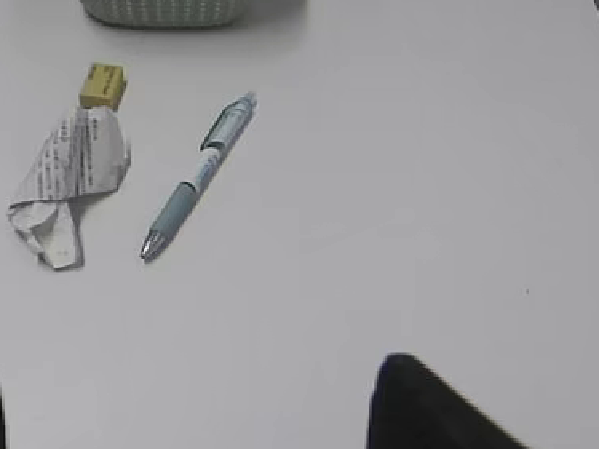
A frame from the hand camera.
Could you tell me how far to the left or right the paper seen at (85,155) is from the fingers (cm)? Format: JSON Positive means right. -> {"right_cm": -5.3}
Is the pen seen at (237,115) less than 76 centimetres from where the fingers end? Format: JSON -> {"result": true}
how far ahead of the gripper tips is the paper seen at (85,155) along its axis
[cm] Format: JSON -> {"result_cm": 31.5}
